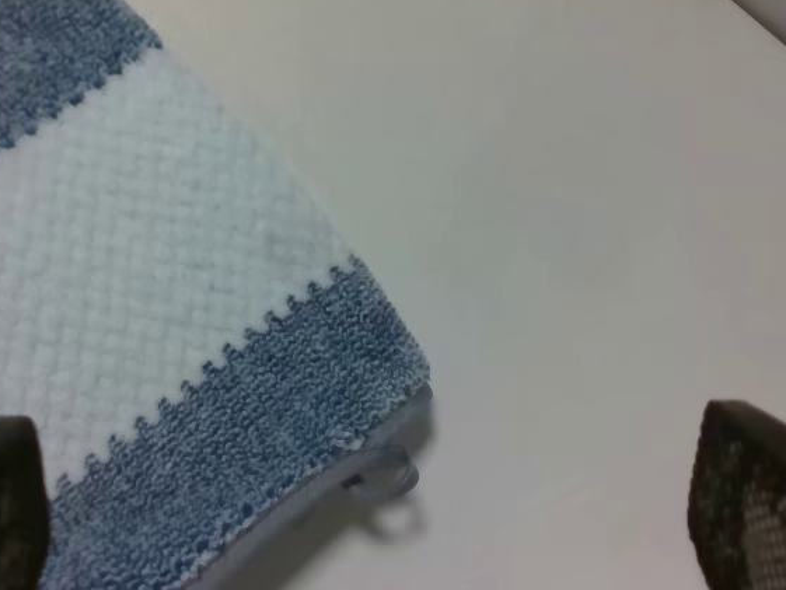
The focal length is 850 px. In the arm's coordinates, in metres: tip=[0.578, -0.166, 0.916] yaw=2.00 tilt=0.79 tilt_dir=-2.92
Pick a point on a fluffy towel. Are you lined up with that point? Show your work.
Fluffy towel: at (115, 275)
Going straight down, the gripper lands at: (236, 530)
Gap right in the picture ≈ -0.039 m
Gap up in the picture ≈ 0.073 m
Picture right, in the arm's axes = (cos(yaw), sin(yaw)) = (cos(2.00), sin(2.00)) = (-0.416, 0.909)
Picture up, in the arm's axes = (-sin(yaw), cos(yaw)) = (-0.909, -0.416)
Move = gap right × picture right + gap up × picture up = -0.039 × (-0.416, 0.909) + 0.073 × (-0.909, -0.416) = (-0.050, -0.066) m
New position = tip + move = (0.578, -0.166) + (-0.050, -0.066) = (0.528, -0.232) m
Distance to move = √((-0.050)² + (-0.066)²) = 0.083 m
Lined up (within 0.02 m)? 0.083 ≥ 0.02, so no
